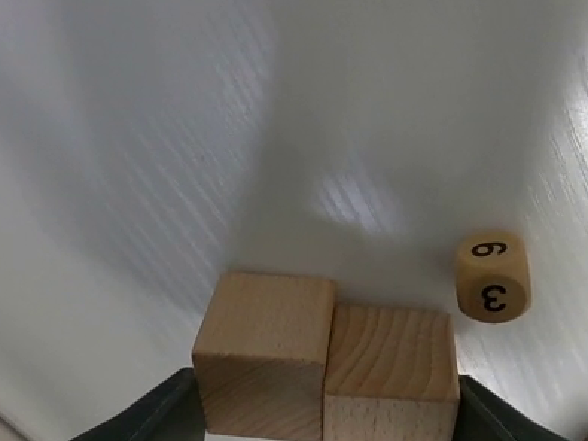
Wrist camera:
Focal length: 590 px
### From the jaws, how far left or right is the tiny cube near (261,344)?
Left by 13 millimeters

### How much distance separates the camera from the tiny cube near (261,344)?
131 millimeters

